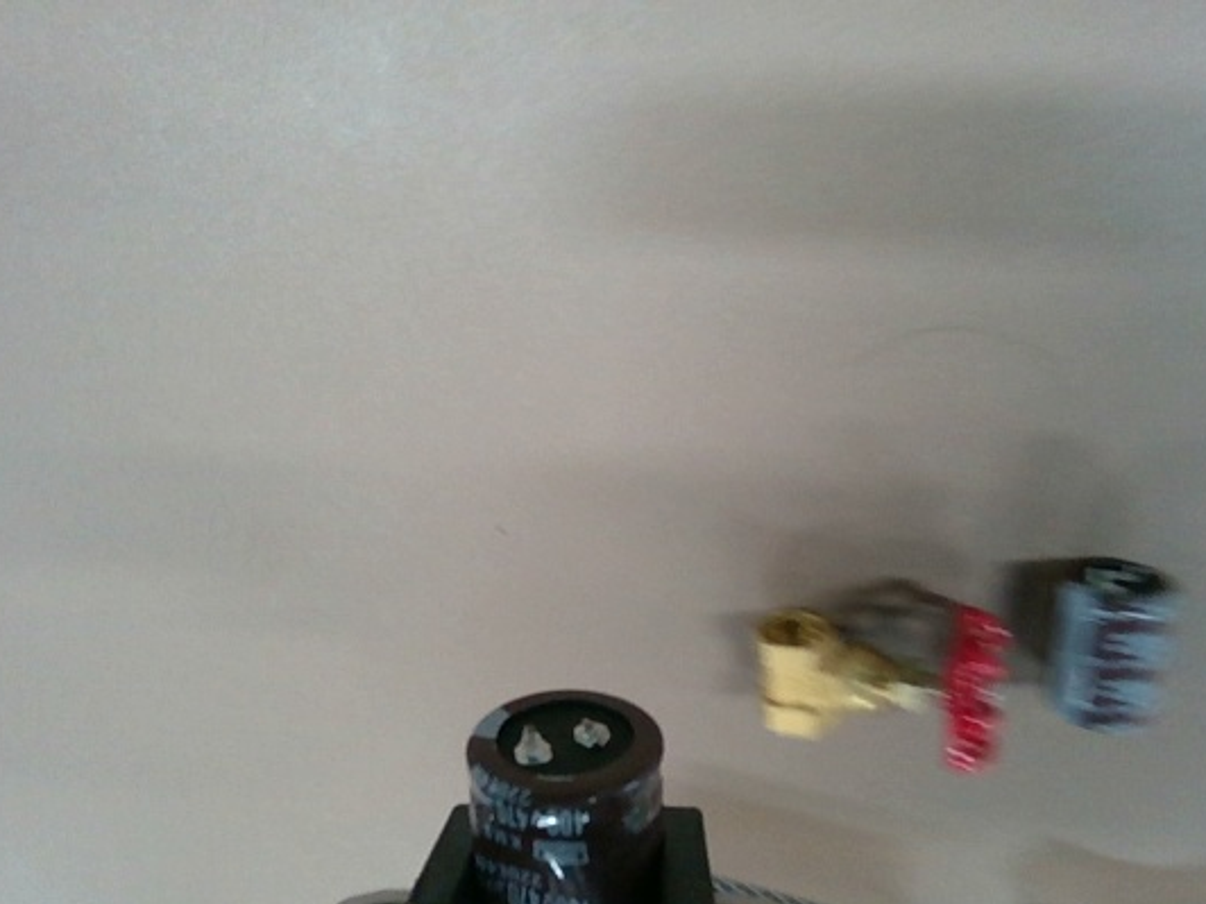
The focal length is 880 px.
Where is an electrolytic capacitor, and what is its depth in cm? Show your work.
Pixel: (563, 760)
Edges: (483, 889), (656, 889)
Span in pixels = 656 − 483 = 173 px
Physical span ≈ 2.7 cm
Depth = focal length × physical span ÷ span in pixels = 880 × 2.7 ÷ 173 = 13.7 cm
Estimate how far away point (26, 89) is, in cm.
24.1
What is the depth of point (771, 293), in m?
0.248
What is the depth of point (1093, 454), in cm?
25.9
